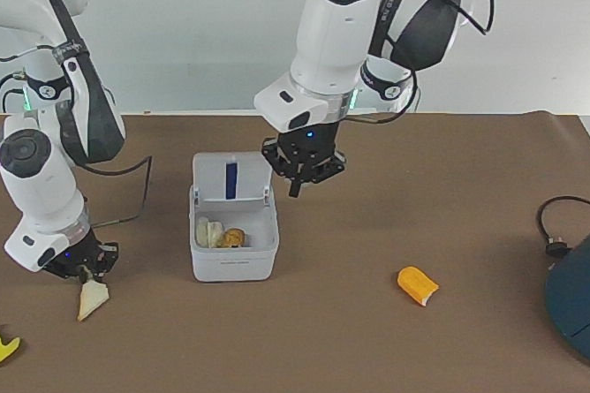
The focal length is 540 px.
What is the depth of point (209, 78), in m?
1.95
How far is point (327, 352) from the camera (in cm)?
91.9
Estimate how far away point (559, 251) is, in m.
1.03
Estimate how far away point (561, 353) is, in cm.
92.5
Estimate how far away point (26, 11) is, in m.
0.74
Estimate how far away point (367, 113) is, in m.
1.38
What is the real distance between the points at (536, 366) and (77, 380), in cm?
76.3
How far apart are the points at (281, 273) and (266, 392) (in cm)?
22.4
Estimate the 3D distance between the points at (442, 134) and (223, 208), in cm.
54.8
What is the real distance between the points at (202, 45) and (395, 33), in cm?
127.3
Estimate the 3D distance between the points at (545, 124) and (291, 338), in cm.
81.5
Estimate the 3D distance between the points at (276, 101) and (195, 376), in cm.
46.9
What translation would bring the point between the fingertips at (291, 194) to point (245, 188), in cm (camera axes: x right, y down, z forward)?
-7.0, -1.5, 9.4
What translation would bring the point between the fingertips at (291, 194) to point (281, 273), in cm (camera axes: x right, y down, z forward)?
-0.2, 14.0, 13.2
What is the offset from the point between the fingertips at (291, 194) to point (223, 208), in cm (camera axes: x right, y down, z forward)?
-11.0, 1.9, 17.0
